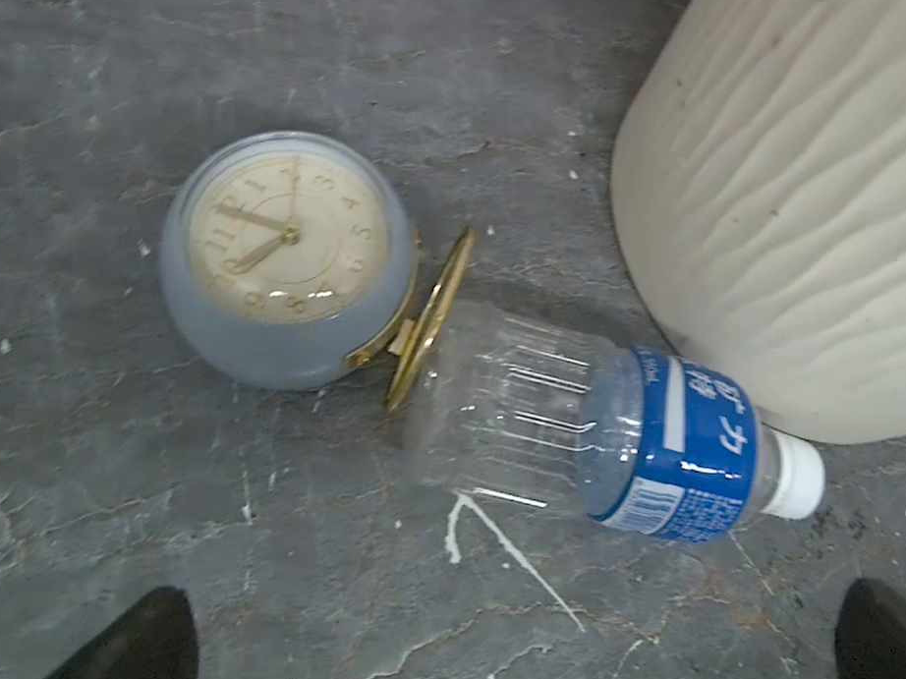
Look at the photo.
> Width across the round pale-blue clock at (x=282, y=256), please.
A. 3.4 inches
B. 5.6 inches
A
